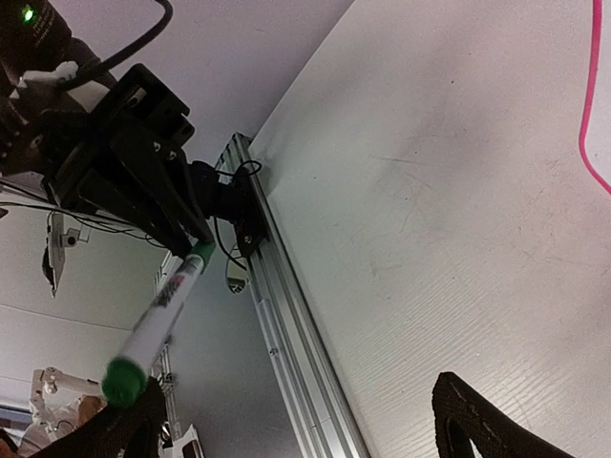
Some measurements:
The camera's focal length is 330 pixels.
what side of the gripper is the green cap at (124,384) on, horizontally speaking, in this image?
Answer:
left
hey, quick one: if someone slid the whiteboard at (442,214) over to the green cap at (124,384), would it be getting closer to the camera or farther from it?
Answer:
closer
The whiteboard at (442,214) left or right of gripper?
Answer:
right
